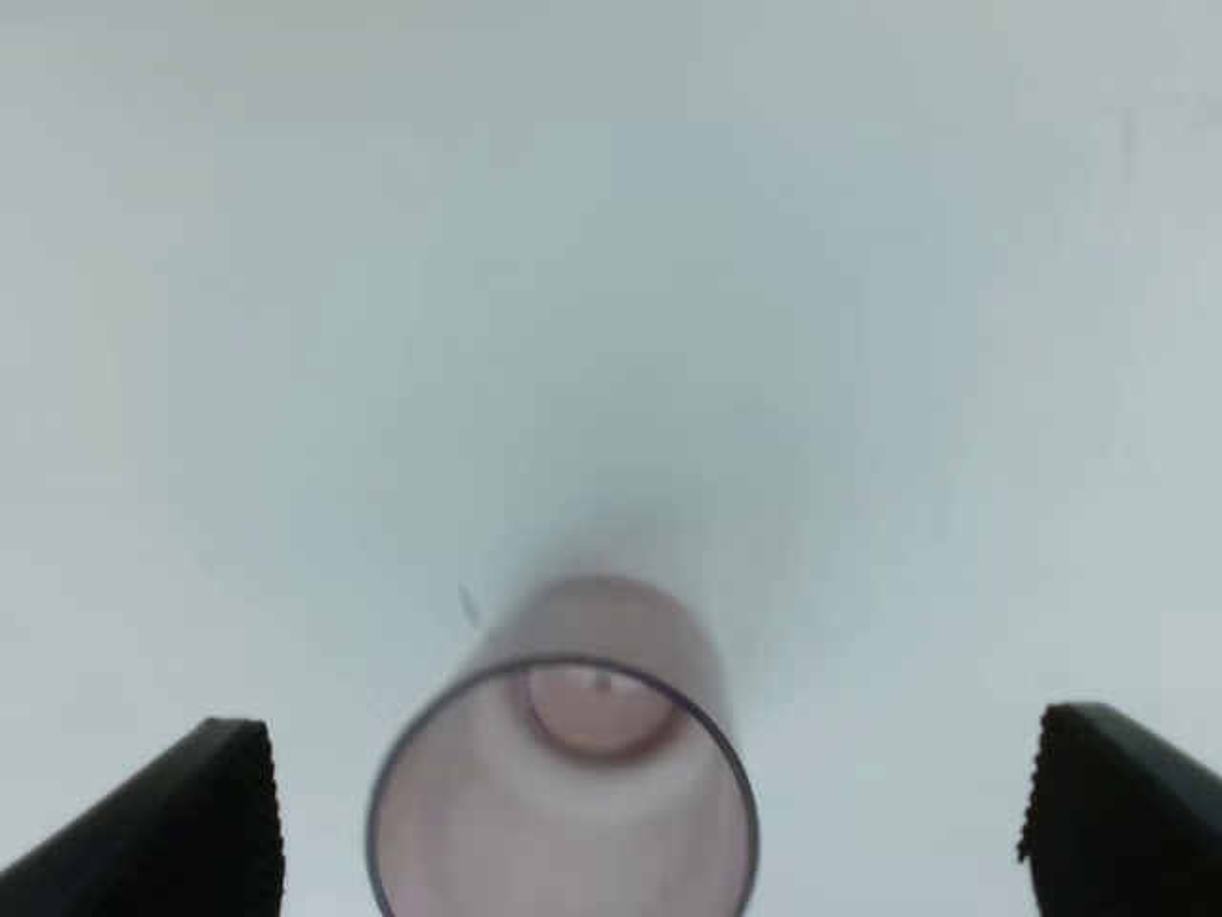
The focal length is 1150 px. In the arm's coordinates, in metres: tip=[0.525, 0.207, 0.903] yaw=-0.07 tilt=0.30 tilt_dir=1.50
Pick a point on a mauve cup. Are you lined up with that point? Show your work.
Mauve cup: pixel (569, 782)
Where the gripper would land: (633, 514)
Error right in the picture ≈ -0.016 m
Error up in the picture ≈ -0.066 m
Picture right, in the arm's axes = (cos(yaw), sin(yaw)) = (cos(-0.07), sin(-0.07)) = (0.998, -0.070)
Picture up, in the arm's axes = (-sin(yaw), cos(yaw)) = (0.070, 0.998)
Move = error right × picture right + error up × picture up = -0.016 × (0.998, -0.070) + (-0.066) × (0.070, 0.998) = (-0.021, -0.065) m
New position = tip + move = (0.525, 0.207) + (-0.021, -0.065) = (0.504, 0.142) m
Length of the move = √((-0.021)² + (-0.065)²) = 0.068 m
Lined up (within 0.02 m)? 0.068 ≥ 0.02, so no
